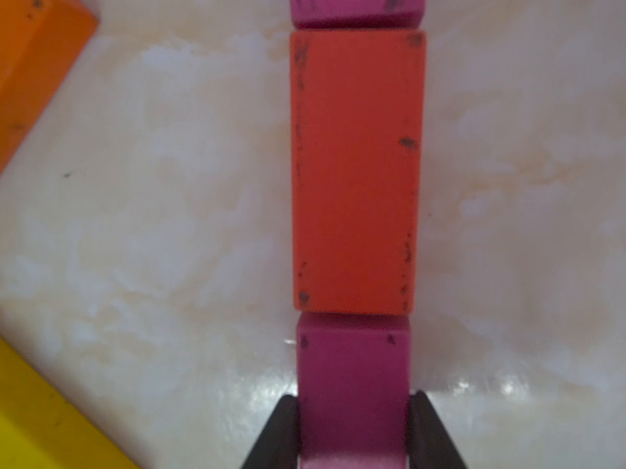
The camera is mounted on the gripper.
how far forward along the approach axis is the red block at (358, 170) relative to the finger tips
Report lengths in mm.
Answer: 11
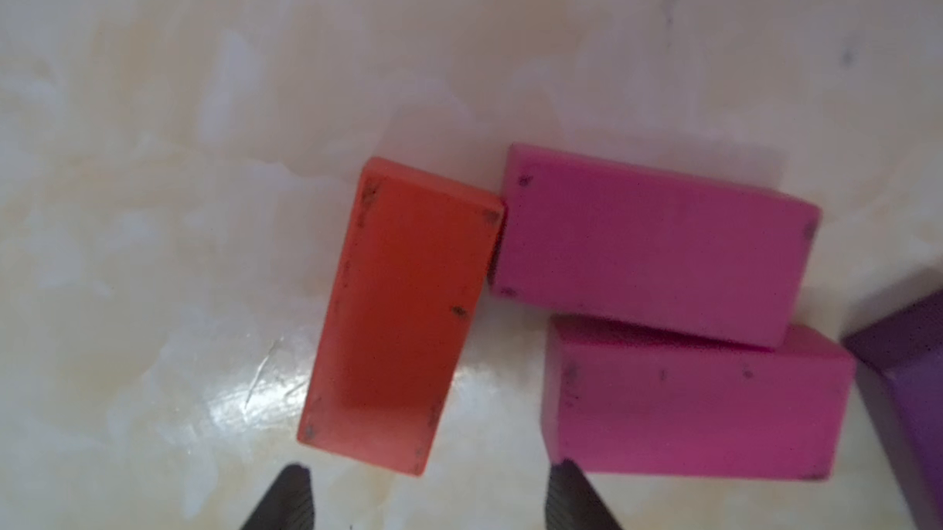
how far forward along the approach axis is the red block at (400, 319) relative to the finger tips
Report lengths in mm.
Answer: 21
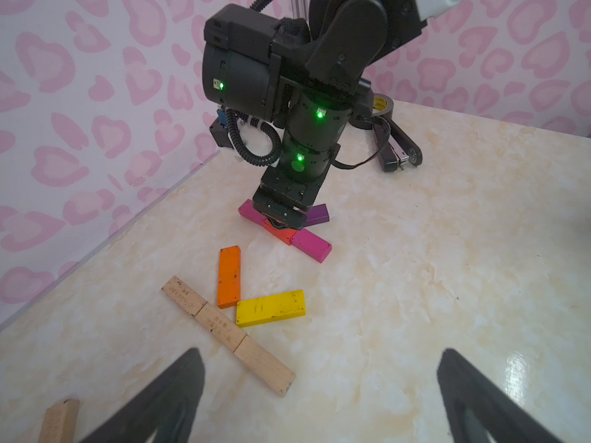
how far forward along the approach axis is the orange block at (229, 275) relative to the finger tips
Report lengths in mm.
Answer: 228
